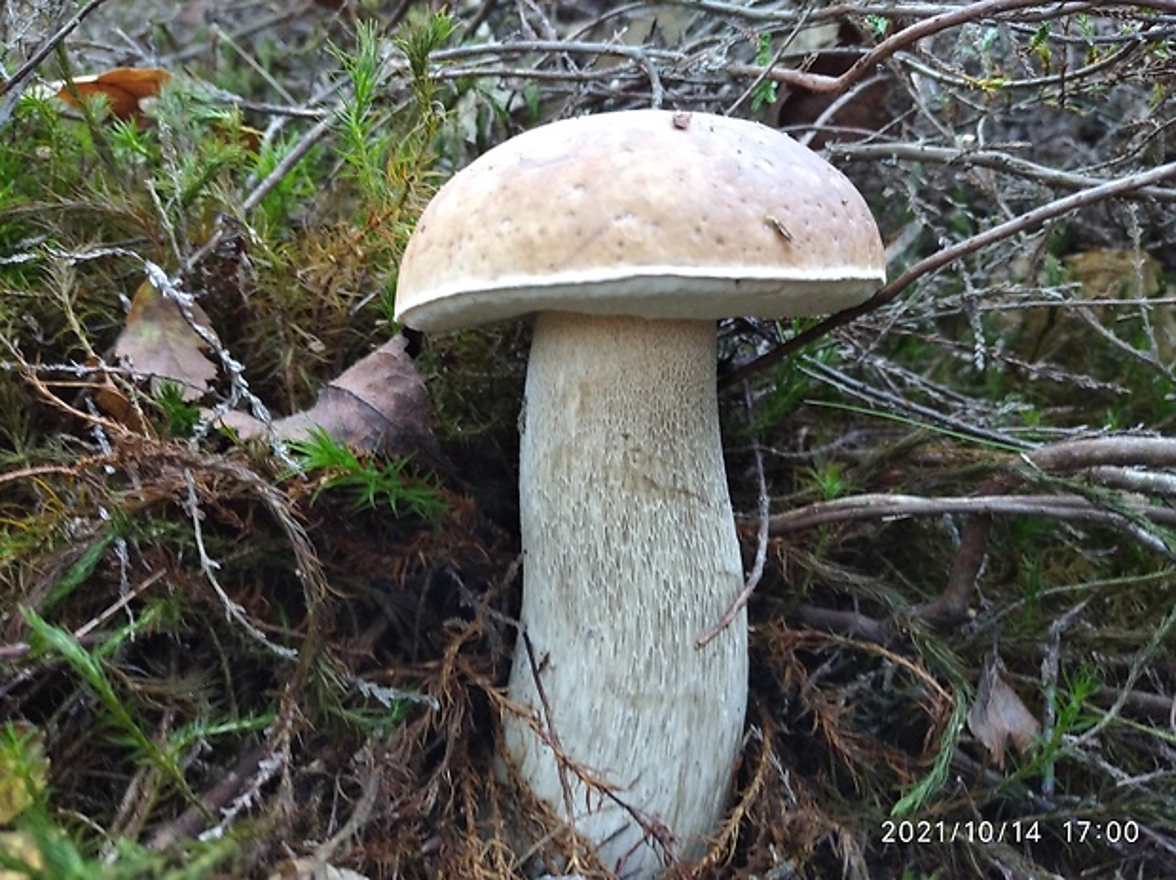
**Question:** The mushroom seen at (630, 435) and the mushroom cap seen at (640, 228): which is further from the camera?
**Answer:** mushroom

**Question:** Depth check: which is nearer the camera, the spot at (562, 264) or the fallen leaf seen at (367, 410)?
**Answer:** spot at (562, 264)

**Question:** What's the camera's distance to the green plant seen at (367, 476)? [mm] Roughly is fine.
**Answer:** 259

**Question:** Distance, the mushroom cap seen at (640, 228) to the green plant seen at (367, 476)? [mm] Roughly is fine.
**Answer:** 82

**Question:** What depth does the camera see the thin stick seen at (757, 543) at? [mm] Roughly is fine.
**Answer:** 293

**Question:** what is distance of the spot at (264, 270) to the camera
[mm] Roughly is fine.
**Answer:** 296

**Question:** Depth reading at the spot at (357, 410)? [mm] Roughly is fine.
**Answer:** 271

